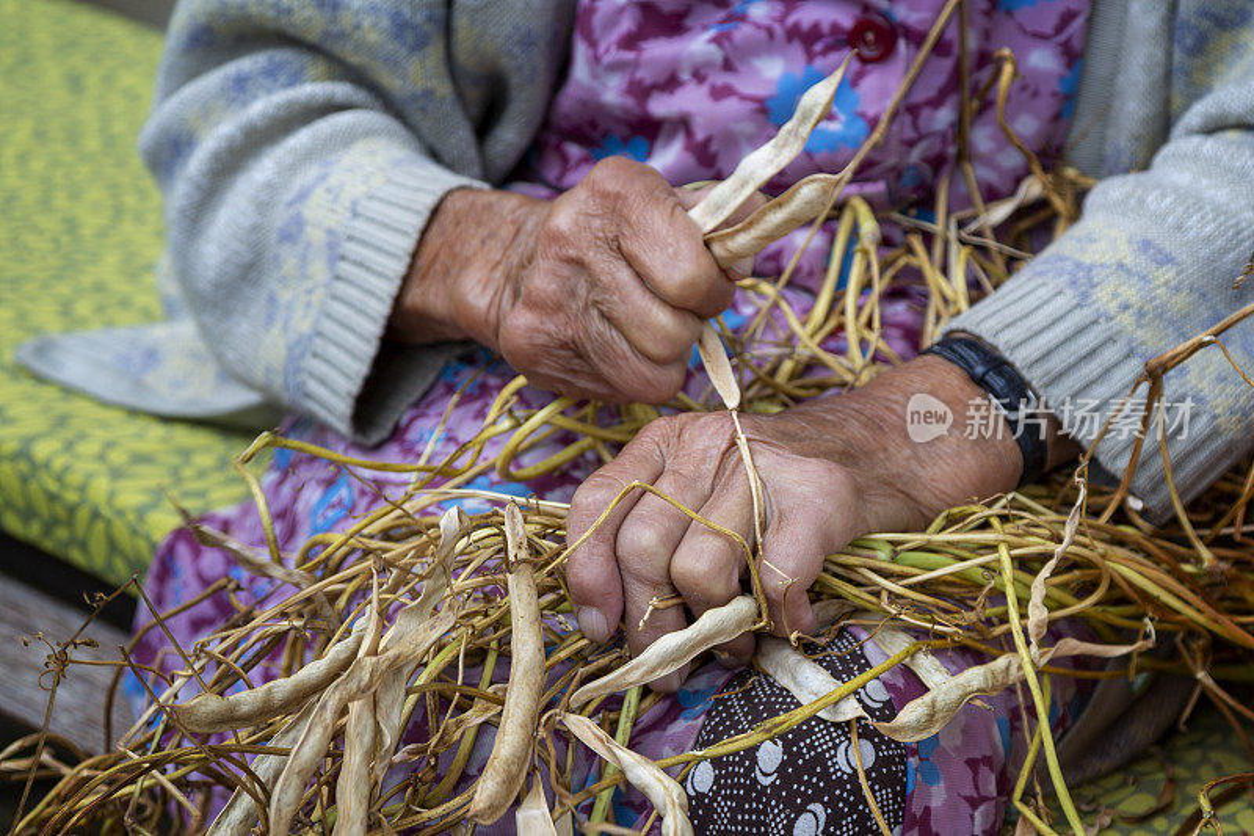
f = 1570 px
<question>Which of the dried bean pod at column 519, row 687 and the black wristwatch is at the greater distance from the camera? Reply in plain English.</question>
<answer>My answer is the black wristwatch.</answer>
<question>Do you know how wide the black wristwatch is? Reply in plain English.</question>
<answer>I'd estimate 0.7 inches.</answer>
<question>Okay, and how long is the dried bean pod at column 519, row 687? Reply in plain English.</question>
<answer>Estimated 4.3 inches.</answer>
